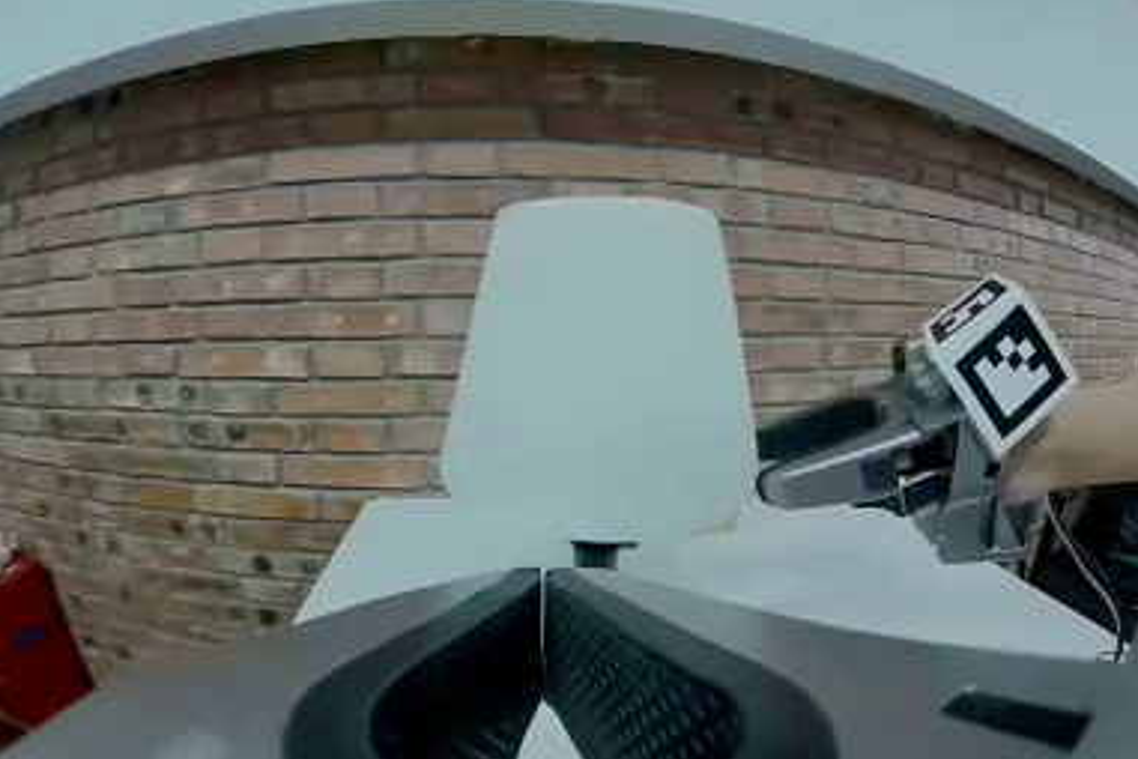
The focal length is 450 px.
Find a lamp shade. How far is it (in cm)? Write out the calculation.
Pixel: (598, 419)
Edge pixels: (600, 201), (600, 542)
Size in the image = 542 − 201 = 341 px
Actual size ≈ 16.8 cm
Distance = focal length × actual size / size in the image = 450 × 16.8 / 341 = 22.2 cm
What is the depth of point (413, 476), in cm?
66.8
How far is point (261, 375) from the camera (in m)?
0.634
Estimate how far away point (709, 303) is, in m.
0.227
